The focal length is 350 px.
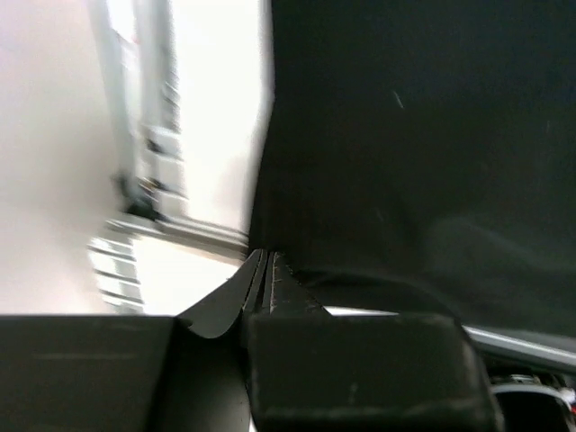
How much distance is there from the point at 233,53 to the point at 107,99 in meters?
0.117

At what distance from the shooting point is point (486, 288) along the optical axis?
189 mm

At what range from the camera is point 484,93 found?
0.463 feet

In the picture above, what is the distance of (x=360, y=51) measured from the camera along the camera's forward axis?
0.140 meters

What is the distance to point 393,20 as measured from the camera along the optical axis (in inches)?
5.20

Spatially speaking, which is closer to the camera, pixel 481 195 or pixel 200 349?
pixel 200 349

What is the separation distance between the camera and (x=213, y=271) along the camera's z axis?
24.9 centimetres

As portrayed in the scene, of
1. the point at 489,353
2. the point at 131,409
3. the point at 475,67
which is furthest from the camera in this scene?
the point at 489,353

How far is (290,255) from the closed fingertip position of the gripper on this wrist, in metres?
0.044

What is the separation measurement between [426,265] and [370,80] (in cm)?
9.8

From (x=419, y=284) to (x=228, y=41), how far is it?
15.3cm

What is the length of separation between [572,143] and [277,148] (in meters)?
0.127

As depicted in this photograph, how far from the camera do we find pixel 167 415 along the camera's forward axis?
36mm

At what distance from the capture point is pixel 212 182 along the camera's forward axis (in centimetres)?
20.5

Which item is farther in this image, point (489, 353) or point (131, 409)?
point (489, 353)

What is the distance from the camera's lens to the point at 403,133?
6.18 inches

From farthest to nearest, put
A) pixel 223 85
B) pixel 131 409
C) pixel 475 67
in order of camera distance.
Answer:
pixel 223 85
pixel 475 67
pixel 131 409

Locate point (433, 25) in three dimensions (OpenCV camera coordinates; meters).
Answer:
(0.057, -0.072, 0.131)

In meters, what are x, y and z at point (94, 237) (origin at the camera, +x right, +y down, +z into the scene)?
(-0.136, 0.013, 0.256)

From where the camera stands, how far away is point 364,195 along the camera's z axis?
17.5 centimetres

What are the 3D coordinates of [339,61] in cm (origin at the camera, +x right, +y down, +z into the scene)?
(2.4, -6.5, 14.4)

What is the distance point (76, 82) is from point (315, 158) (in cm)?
14.6

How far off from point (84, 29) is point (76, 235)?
12.9cm

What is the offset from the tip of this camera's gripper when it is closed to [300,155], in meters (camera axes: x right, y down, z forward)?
(0.015, -0.048, 0.023)

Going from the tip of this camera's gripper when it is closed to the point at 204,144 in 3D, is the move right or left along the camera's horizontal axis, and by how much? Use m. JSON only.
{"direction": "left", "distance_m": 0.035}

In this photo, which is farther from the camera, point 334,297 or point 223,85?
point 334,297

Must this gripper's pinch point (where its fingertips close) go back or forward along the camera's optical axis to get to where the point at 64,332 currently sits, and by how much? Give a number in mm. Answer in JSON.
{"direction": "back", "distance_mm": 116}
